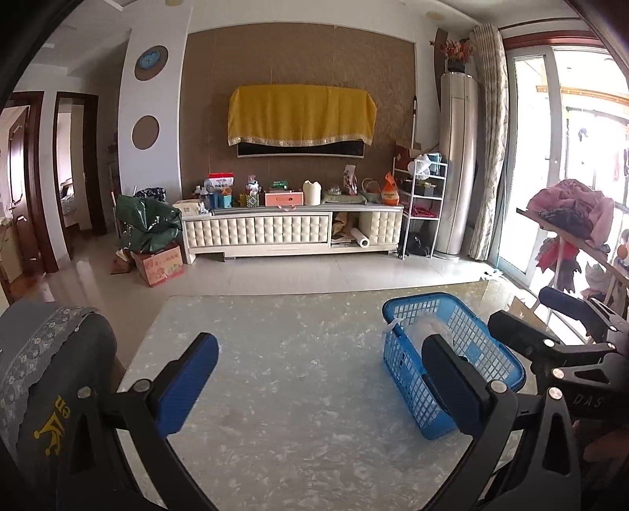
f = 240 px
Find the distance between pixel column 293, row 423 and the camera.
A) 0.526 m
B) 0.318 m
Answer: B
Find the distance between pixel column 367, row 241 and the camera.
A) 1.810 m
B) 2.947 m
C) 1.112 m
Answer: A
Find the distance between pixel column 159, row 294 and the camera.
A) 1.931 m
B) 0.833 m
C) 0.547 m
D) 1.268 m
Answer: D
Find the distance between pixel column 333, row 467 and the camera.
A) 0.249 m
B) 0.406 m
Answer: A
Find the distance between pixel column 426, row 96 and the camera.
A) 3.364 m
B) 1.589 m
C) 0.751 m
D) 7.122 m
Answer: B
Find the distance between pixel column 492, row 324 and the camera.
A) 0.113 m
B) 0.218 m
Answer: A
